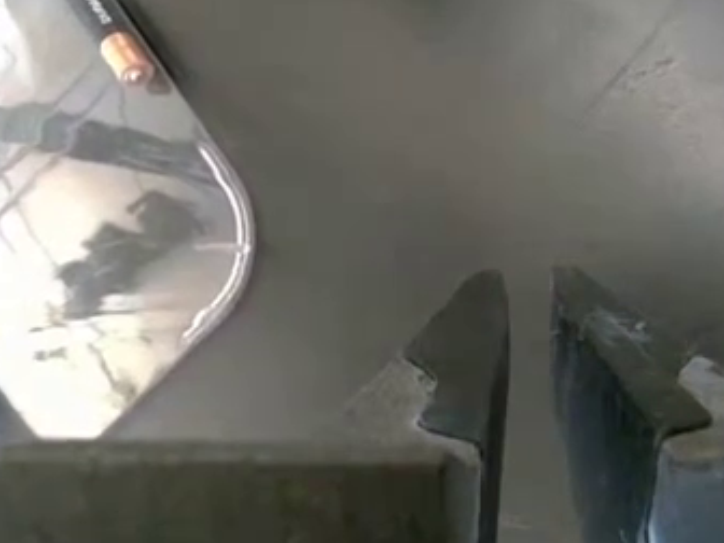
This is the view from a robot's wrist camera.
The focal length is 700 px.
How much space is there between your fingertips and the dark battery near 104,22 (millimetres)? Answer in JSON. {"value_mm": 170}
